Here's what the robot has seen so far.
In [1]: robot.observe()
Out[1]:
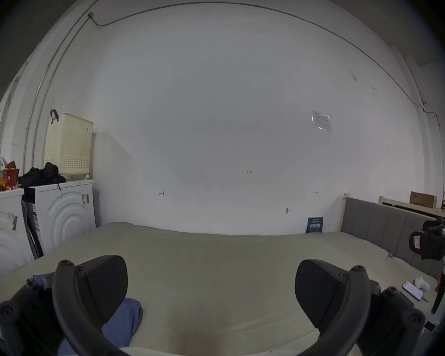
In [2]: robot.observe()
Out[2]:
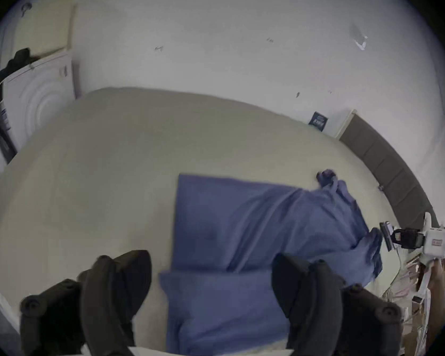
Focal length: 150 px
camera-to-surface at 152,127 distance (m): 0.431
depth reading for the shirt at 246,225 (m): 0.275
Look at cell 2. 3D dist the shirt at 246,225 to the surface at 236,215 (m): 0.028
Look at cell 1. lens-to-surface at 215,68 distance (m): 1.050
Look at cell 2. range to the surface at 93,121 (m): 0.398
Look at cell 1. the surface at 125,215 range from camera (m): 1.048
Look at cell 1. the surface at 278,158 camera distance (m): 1.102
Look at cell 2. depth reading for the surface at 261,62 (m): 0.763
